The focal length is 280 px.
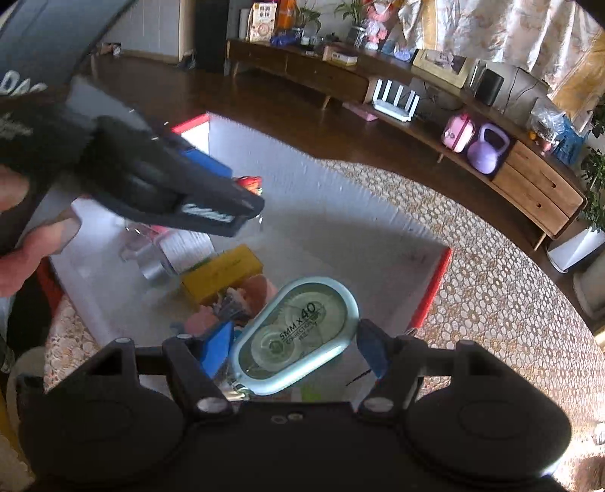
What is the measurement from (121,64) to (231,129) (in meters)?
3.391

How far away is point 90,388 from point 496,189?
162.1cm

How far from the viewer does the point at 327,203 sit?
0.827ft

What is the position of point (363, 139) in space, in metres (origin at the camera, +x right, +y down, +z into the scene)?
(0.382, -0.681, 1.492)

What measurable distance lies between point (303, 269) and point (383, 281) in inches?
3.27

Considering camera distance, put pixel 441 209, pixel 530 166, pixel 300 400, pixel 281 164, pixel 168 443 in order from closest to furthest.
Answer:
1. pixel 168 443
2. pixel 300 400
3. pixel 281 164
4. pixel 441 209
5. pixel 530 166

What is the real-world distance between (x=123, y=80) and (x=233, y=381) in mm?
2842

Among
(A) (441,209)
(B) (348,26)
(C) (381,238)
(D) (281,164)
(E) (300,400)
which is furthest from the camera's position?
(B) (348,26)

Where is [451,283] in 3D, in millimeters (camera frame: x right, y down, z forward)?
(194, 32, 316)

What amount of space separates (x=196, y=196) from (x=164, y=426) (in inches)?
2.99

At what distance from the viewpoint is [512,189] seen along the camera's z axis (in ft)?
3.647

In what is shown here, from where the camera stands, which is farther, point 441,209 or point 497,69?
point 497,69

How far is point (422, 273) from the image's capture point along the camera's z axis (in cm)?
22.5

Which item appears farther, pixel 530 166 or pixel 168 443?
pixel 530 166

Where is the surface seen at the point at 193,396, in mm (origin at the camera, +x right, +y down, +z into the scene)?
(-25, 33, 58)

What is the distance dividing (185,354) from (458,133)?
1.542 meters

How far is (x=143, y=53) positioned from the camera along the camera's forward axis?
7.263 feet

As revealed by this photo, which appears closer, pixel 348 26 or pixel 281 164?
pixel 281 164

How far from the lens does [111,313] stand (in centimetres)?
22.6

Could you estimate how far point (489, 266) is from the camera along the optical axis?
348mm

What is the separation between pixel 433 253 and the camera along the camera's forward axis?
0.209 m

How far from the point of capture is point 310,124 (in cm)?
151.6

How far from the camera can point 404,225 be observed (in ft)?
0.706
